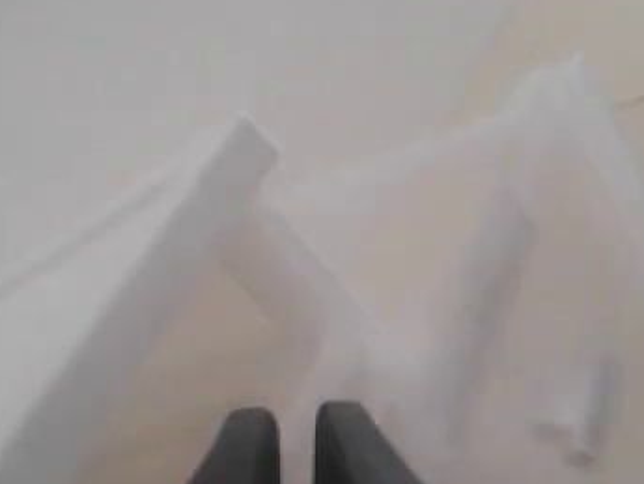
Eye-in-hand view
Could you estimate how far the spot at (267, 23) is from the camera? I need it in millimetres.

Close to 606 mm.

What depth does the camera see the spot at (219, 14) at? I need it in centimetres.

Looks like 58.6 cm.

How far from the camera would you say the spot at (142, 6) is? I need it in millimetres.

556 mm or so.

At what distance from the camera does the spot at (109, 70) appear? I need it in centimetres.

Maybe 53.6 cm.

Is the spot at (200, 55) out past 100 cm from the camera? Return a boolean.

false

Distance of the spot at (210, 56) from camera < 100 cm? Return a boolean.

true

